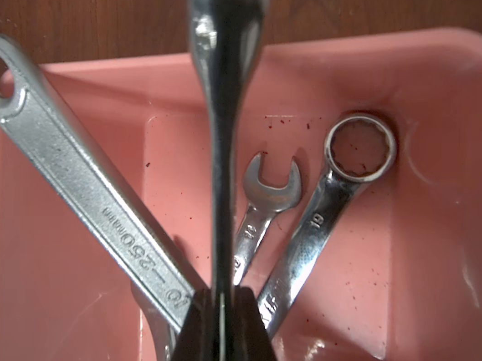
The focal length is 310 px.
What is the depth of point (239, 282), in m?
0.162
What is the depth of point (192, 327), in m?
0.074
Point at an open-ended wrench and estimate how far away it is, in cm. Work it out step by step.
Pixel: (33, 115)
Edge pixels: (62, 198), (108, 159)
Size in the image = √((108 − 62)² + (198 − 159)²) = 60 px
Physical size ≈ 2.1 cm
Depth = focal length × physical size / size in the image = 310 × 2.1 / 60 = 10.8 cm
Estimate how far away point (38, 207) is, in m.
0.128
